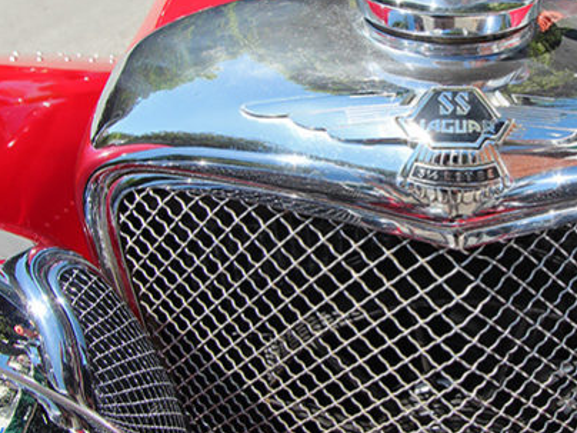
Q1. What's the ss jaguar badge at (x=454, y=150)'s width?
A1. 6.4 cm

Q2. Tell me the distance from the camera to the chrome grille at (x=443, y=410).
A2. 87.2 cm

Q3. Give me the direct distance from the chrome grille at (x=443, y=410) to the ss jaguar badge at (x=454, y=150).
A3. 23.9 cm

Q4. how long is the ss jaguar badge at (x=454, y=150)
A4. 9.8 cm

